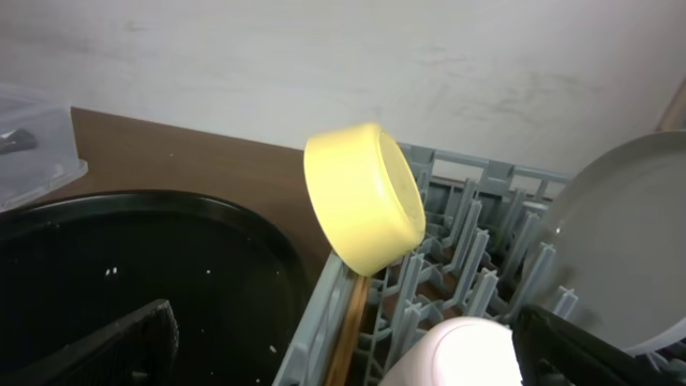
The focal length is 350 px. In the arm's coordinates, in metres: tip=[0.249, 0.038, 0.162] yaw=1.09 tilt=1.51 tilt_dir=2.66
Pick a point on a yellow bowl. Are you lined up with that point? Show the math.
Yellow bowl: at (366, 198)
Going straight down, the gripper lands: below the picture
Error right in the picture ~ 0.017 m
Error up in the picture ~ 0.110 m
Picture right, in the arm's axes = (cos(yaw), sin(yaw)) = (cos(1.09), sin(1.09)) = (0.462, 0.887)
Picture up, in the arm's axes = (-sin(yaw), cos(yaw)) = (-0.887, 0.462)
Move = error right * picture right + error up * picture up = 0.017 * (0.462, 0.887) + 0.110 * (-0.887, 0.462) = (-0.090, 0.066) m
Target = tip + move = (0.249, 0.038) + (-0.090, 0.066) = (0.159, 0.104) m
Length of the move = sqrt((-0.090)**2 + 0.066**2) = 0.112 m
Lined up (within 0.02 m)? 0.112 >= 0.02, so no
